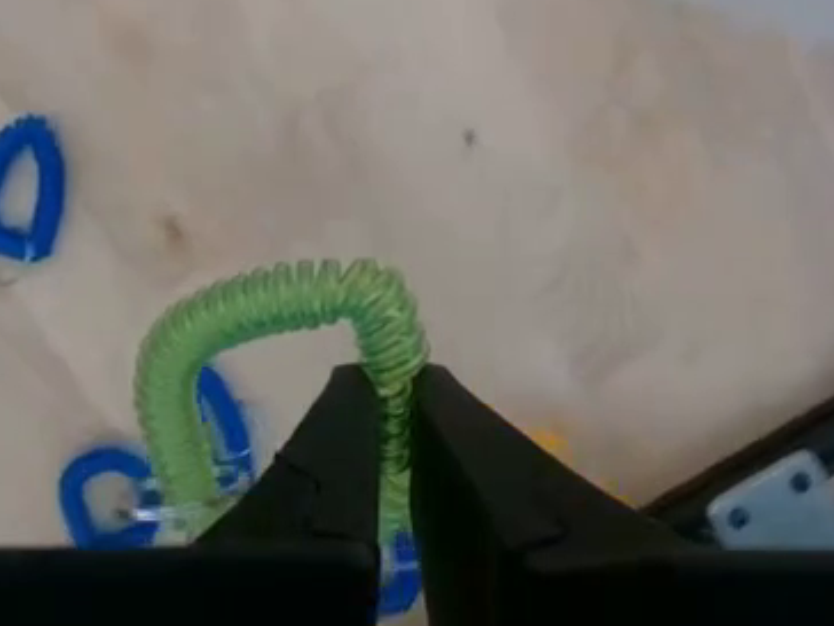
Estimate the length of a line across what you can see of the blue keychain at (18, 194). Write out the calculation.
Actual span: about 6.0 cm
Endpoints: (1, 255), (41, 116)
Span in the image = sqrt((41 - 1)^2 + (255 - 116)^2) = 145 px
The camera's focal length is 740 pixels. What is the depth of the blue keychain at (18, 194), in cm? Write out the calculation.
Depth = focal length * actual span / span in the image = 740 * 6.0 / 145 = 30.6 cm
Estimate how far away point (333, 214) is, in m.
0.32
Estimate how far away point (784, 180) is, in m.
0.32
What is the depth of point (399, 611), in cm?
35.4
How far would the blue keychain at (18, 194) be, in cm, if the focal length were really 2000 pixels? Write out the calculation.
Depth = focal length * actual span / span in the image = 2000 * 6.0 / 145 = 82.8 cm
